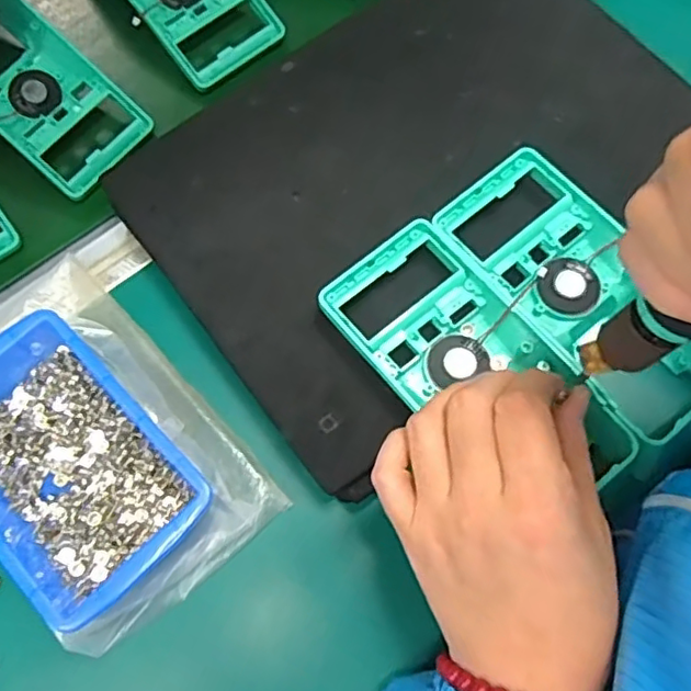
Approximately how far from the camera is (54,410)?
1.187 ft

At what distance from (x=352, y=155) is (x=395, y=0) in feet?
0.412

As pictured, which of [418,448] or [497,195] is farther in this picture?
[497,195]

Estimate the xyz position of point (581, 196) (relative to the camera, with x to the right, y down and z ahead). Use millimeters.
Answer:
(133, -84, 385)

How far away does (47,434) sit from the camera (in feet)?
1.178

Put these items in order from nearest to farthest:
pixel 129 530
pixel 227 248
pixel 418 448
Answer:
pixel 418 448 → pixel 129 530 → pixel 227 248

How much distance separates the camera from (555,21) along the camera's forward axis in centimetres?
45.2

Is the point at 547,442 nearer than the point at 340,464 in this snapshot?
Yes

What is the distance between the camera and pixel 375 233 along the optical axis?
1.308 feet

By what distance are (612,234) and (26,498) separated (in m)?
0.362

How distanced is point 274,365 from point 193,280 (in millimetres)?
74

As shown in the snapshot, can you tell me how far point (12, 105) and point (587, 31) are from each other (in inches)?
15.41

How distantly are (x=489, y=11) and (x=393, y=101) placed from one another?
94mm

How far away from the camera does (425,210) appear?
1.345ft

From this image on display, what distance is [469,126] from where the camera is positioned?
0.423m

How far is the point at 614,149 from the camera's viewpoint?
43.2 cm

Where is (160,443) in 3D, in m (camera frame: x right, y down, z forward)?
(-0.096, 0.051, 0.325)

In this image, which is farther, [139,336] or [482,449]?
[139,336]

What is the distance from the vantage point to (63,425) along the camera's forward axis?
1.185 ft

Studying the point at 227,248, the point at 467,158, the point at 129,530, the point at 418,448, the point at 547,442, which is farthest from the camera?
the point at 467,158

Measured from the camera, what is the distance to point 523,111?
0.431 meters

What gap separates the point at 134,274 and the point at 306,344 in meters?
0.135

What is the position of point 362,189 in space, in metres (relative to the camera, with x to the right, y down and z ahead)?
(0.009, -0.097, 0.408)
